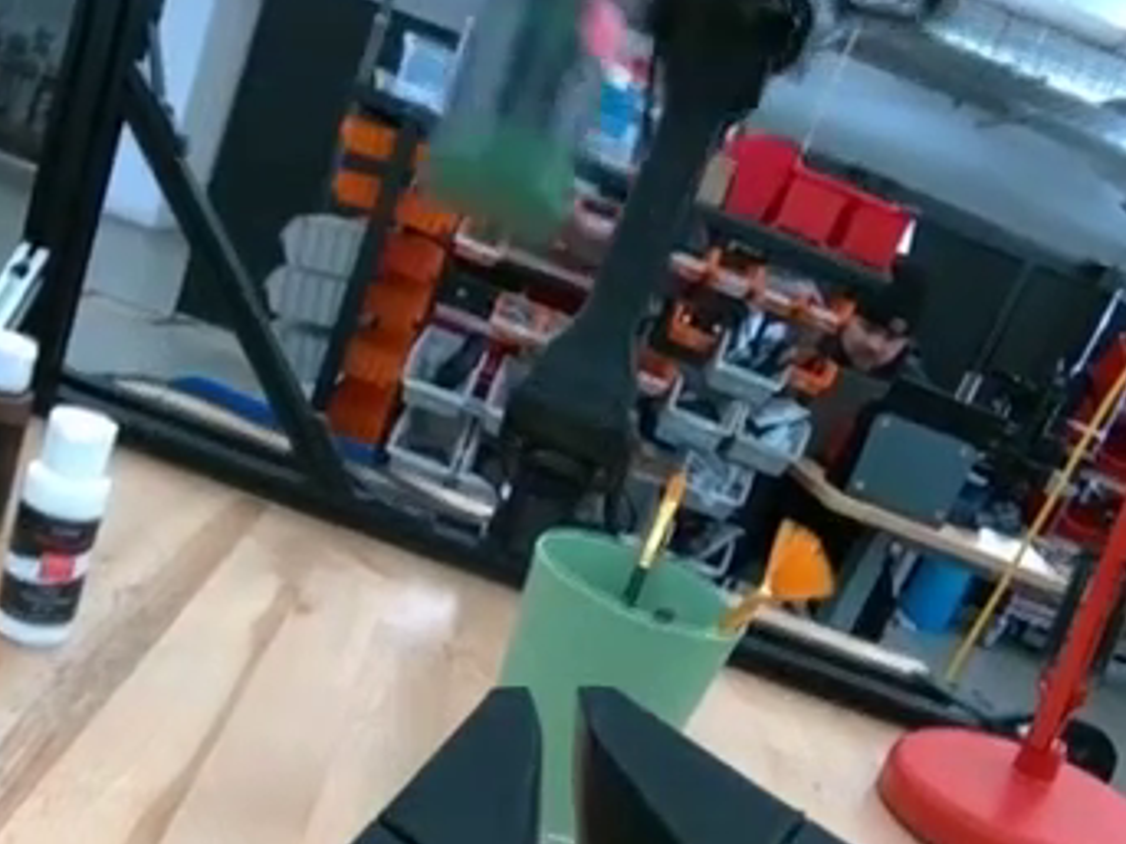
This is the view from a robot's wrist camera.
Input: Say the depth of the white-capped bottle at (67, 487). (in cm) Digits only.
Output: 43.1
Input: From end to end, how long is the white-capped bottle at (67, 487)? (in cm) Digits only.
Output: 10.3
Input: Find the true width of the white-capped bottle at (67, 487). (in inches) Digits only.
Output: 1.3
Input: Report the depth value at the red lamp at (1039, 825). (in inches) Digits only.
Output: 22.3
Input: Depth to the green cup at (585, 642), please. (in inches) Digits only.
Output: 15.3
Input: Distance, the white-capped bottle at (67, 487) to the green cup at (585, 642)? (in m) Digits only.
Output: 0.216
